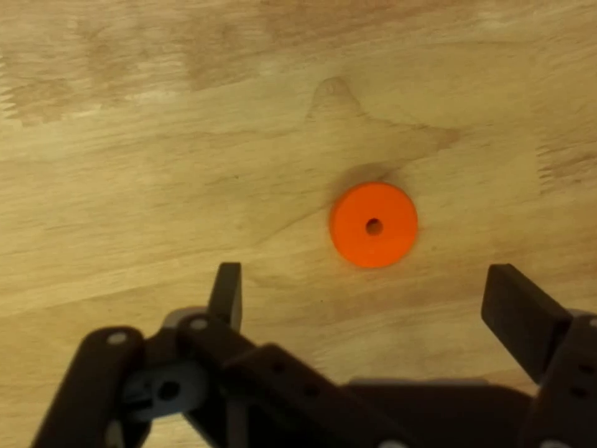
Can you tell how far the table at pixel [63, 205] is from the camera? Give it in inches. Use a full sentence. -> From where the picture was taken, the table at pixel [63, 205] is about 7.6 in away.
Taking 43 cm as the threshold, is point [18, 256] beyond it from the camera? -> No.
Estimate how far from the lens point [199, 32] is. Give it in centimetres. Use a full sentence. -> Seen from the camera, point [199, 32] lies at a depth of 18.8 cm.
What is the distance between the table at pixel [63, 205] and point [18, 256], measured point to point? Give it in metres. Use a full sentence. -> A string stretched from the table at pixel [63, 205] to point [18, 256] would measure 0.030 m.
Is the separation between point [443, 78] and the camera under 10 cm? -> No.
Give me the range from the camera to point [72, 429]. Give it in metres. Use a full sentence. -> From where the picture was taken, point [72, 429] is about 0.079 m away.
